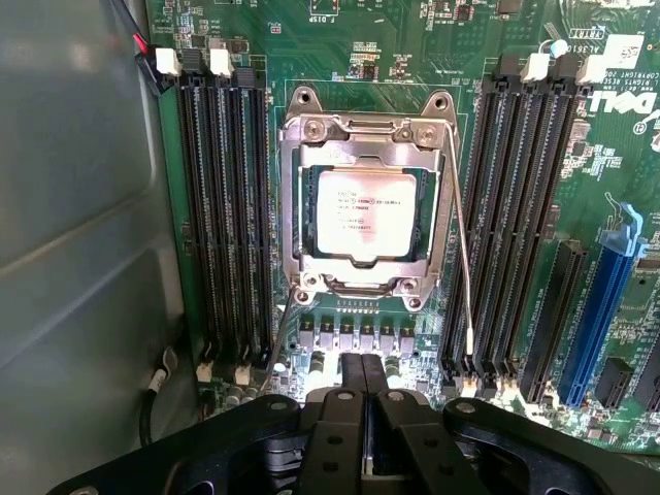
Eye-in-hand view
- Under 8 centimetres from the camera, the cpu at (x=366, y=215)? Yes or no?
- No
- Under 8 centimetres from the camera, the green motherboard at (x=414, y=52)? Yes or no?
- No
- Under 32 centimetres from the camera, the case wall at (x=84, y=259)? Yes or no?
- Yes
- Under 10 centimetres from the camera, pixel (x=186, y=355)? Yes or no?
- No
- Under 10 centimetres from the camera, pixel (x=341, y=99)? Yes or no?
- No
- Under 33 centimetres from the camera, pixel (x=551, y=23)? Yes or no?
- Yes
